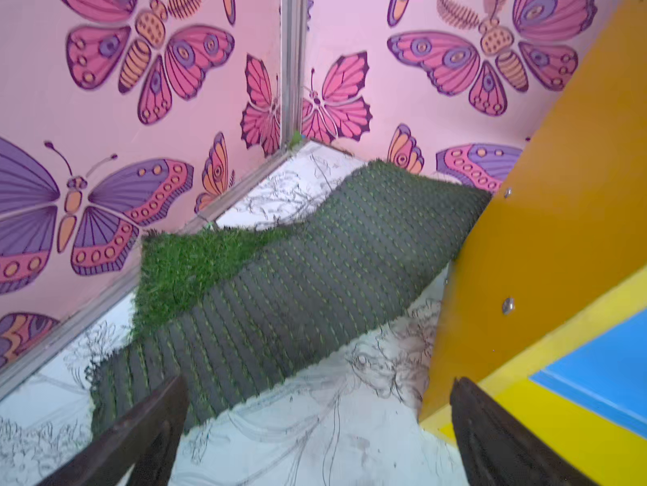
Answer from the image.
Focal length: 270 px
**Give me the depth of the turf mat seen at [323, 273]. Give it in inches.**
11.4

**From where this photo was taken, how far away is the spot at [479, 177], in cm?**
48.1

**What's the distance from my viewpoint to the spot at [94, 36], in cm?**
23.7

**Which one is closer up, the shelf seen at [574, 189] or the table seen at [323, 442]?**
shelf

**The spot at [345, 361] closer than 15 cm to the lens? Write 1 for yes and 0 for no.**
0

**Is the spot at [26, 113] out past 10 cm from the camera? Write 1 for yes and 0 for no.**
1

